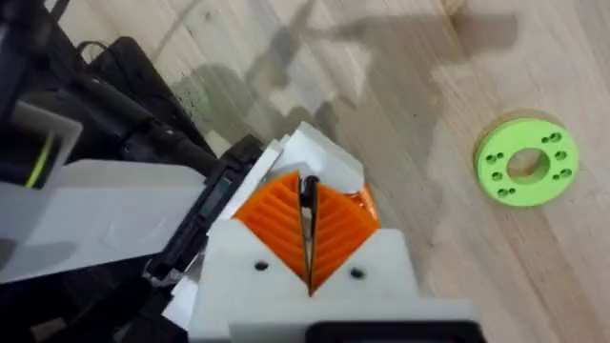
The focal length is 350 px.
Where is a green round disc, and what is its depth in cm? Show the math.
Position in the image: (526, 189)
Opposite edges: (526, 118), (526, 206)
Size in the image = 206 - 118 = 88 px
True size ≈ 8.9 cm
Depth = focal length × true size / size in the image = 350 × 8.9 / 88 = 35.4 cm
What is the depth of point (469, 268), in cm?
40.4
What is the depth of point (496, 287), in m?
0.406
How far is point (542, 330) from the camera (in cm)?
41.4
